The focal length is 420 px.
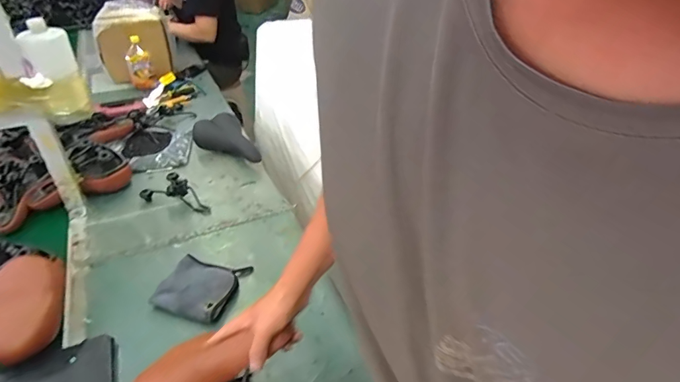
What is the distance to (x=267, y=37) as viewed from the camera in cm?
144.3

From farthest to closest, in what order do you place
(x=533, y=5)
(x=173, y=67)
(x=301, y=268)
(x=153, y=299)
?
(x=173, y=67), (x=153, y=299), (x=301, y=268), (x=533, y=5)

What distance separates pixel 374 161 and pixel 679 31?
0.540ft

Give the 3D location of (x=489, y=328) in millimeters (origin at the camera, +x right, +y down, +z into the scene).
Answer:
(80, 74, 224)

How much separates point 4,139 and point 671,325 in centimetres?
157.4

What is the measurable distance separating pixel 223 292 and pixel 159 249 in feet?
0.817

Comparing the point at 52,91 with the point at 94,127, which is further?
the point at 94,127

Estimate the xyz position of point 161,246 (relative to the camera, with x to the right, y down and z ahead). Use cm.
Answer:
(-43.4, 13.4, 101.5)

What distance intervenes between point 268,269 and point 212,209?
28.0 centimetres

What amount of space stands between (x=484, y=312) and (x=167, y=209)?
3.424 feet

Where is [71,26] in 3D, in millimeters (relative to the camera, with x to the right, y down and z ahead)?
(-1392, -853, 2164)

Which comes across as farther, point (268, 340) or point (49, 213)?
point (49, 213)

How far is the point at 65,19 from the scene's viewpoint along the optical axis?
231.5 cm

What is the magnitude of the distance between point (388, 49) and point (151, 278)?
34.53 inches

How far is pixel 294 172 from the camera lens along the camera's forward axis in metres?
1.455

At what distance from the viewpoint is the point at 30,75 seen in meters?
0.913

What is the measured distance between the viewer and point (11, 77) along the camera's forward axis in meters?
0.883

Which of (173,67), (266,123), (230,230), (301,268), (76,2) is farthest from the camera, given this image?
(76,2)

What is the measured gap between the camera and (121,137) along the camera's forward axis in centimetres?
133.5

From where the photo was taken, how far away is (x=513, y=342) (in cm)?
21.5

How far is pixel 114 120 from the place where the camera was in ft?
4.585

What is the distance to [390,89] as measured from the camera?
0.246 meters
